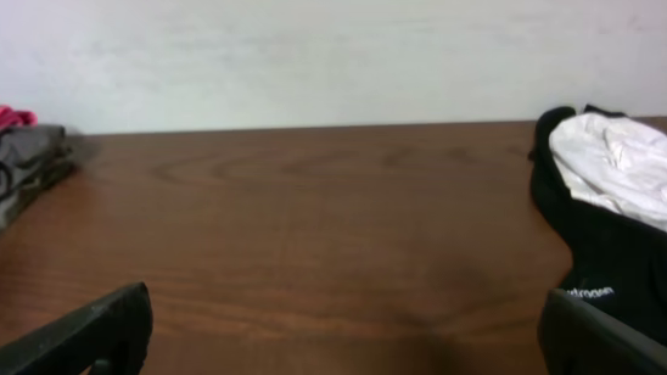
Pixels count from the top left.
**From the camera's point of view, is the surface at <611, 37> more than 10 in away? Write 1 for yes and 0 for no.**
1

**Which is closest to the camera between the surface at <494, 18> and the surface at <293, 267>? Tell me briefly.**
Should be the surface at <293, 267>.

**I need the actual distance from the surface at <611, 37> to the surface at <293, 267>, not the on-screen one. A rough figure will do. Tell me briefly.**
roughly 19 in

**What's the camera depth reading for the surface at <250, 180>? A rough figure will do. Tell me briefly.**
Looks like 21 in.

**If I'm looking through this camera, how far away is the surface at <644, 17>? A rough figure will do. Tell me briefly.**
Close to 19 in.

